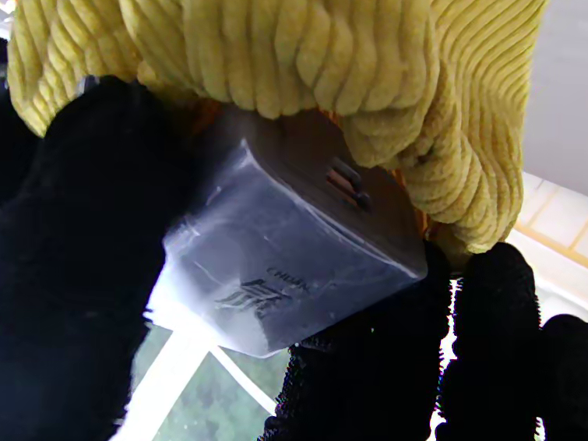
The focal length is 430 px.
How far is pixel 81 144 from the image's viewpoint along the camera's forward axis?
2.97 inches

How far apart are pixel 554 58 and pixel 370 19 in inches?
11.38

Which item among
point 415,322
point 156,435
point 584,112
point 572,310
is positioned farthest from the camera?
point 156,435

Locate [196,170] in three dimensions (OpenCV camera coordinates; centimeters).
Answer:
(-1.8, -0.9, 8.8)

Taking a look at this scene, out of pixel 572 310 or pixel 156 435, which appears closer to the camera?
pixel 572 310

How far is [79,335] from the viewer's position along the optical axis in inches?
2.59

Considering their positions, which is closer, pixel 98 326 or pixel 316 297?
pixel 98 326

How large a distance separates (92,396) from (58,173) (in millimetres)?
35

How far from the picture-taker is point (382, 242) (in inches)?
3.79

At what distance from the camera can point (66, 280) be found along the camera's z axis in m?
0.067

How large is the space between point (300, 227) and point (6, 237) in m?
0.048

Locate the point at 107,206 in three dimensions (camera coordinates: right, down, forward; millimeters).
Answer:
(-29, -2, 74)

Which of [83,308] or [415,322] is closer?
[83,308]

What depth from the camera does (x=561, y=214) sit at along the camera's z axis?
42.6 centimetres

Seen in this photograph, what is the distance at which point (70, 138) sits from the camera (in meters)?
0.076

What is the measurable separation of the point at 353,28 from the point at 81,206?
51mm

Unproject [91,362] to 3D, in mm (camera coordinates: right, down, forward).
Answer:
(-30, 21, 66)

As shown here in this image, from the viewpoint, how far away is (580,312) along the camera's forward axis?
393mm

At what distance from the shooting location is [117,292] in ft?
0.232

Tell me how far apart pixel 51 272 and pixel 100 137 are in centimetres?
2.4

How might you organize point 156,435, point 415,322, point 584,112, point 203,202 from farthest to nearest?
1. point 156,435
2. point 584,112
3. point 415,322
4. point 203,202

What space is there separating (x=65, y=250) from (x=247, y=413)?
49.4cm

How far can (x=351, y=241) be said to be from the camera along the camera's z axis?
9.2 cm
